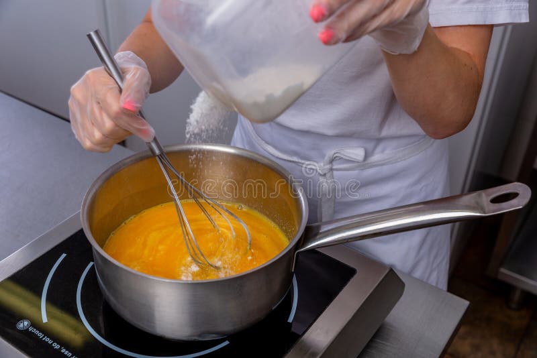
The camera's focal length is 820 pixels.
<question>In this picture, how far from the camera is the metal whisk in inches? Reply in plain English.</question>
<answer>Relative to the camera, the metal whisk sits at a depth of 30.6 inches.</answer>
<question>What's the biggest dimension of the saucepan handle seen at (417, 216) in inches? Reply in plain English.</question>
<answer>Tip to tip, the saucepan handle seen at (417, 216) measures about 7.5 inches.</answer>
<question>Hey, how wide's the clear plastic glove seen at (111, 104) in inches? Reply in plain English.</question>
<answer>The estimated width of the clear plastic glove seen at (111, 104) is 3.9 inches.</answer>
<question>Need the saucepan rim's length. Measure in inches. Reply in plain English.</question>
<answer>The object referred to as the saucepan rim is roughly 8.1 inches long.</answer>
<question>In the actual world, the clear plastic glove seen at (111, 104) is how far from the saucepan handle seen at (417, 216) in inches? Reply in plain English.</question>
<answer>The distance of the clear plastic glove seen at (111, 104) from the saucepan handle seen at (417, 216) is about 11.7 inches.</answer>
